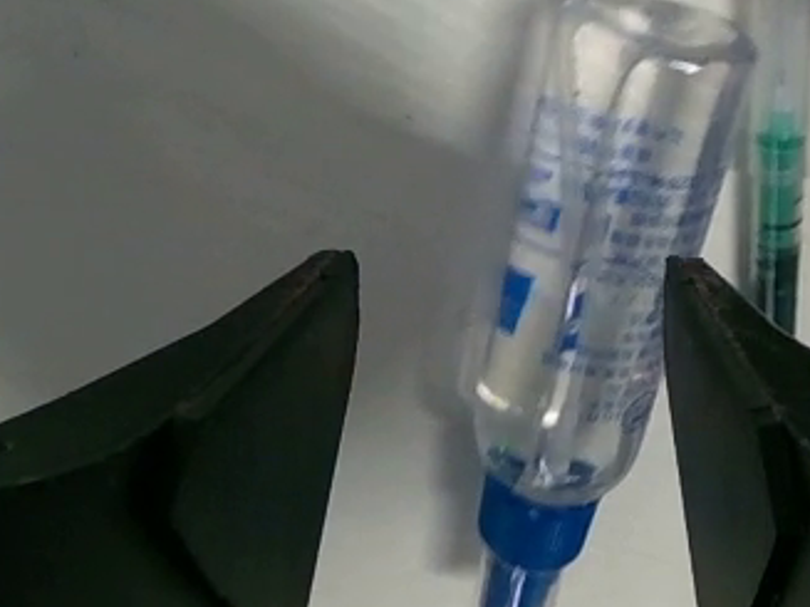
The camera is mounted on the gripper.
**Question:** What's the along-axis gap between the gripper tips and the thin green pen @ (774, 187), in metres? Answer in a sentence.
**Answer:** The forward distance from the fingertips along the gripper's axis to the thin green pen @ (774, 187) is 0.030 m.

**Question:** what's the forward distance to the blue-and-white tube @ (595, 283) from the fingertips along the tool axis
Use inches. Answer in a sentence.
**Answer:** In the pointing direction, the distance still to close between the jaws and the blue-and-white tube @ (595, 283) is 0.4 in.

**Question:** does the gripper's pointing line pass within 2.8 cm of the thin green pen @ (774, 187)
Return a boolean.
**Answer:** false

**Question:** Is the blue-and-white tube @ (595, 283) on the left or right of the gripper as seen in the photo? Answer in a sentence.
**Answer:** With respect to the fingers, the blue-and-white tube @ (595, 283) is located on the right.

